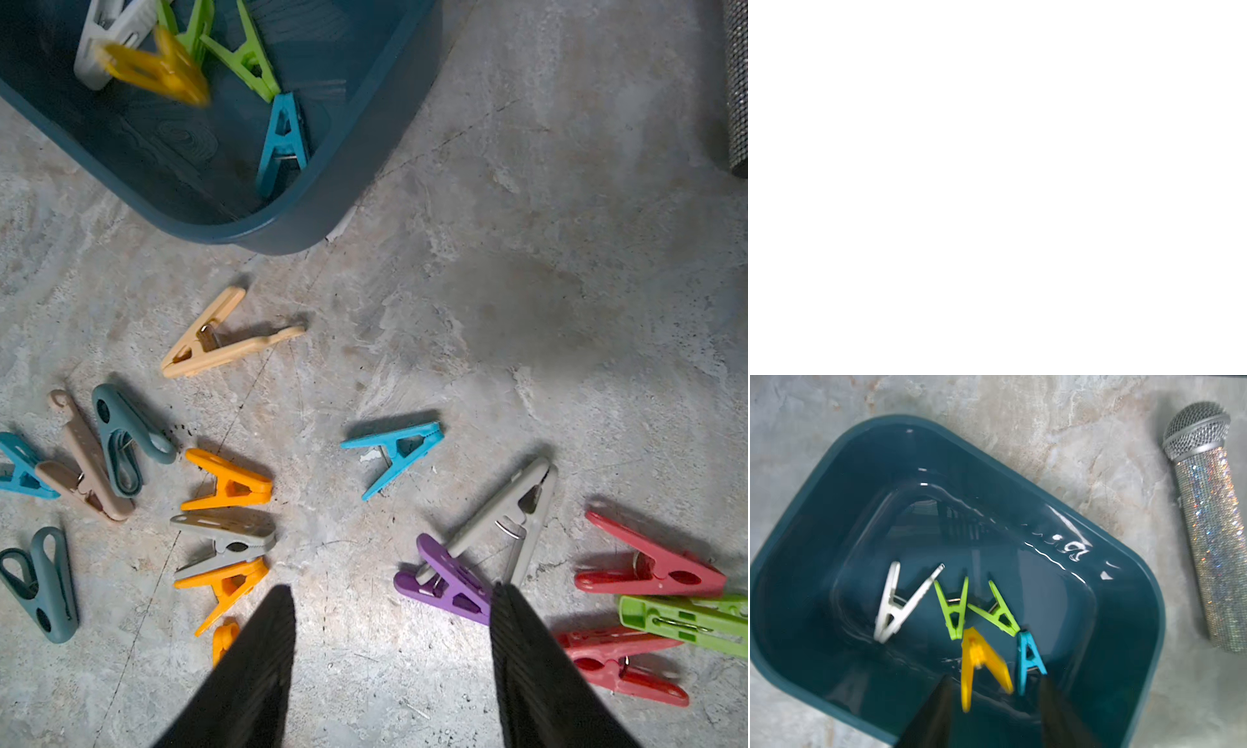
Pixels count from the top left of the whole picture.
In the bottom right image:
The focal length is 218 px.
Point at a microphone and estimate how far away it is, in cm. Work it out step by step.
Position in the image: (1213, 547)
Edge pixels: (1191, 404), (1233, 651)
Apparent size = sqrt((1233 - 1191)**2 + (651 - 404)**2) = 251 px
True size ~ 22.9 cm
Depth = focal length * true size / apparent size = 218 * 22.9 / 251 = 19.9 cm
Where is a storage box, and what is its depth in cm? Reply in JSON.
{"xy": [806, 533], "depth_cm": 13.3}
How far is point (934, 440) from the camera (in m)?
0.143
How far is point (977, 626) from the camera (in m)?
0.192
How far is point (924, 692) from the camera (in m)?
0.157
